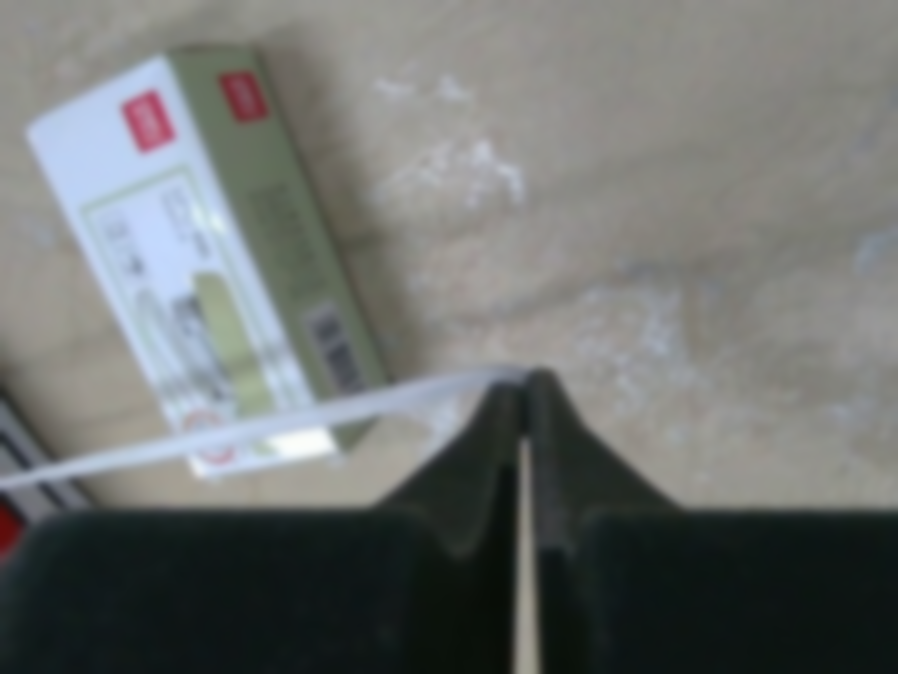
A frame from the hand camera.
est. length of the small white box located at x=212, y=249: 0.092 metres
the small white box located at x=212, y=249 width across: 0.063 metres
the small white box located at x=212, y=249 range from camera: 0.181 metres
